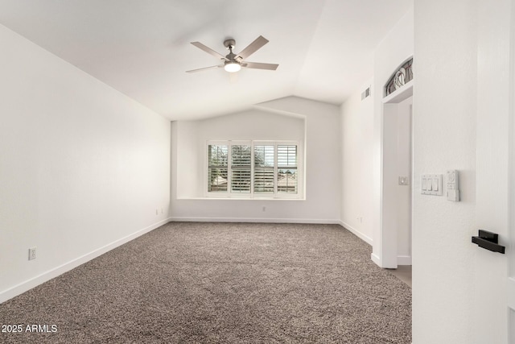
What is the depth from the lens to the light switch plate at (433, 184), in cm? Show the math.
Opposite edges: (421, 184), (442, 184)
Actual size across the line of sight ≈ 10.5 cm
Size in pixels = 442 - 421 = 21 px
Focal length ≈ 260 px
Distance = focal length × actual size / size in pixels = 260 × 10.5 / 21 = 130.0 cm
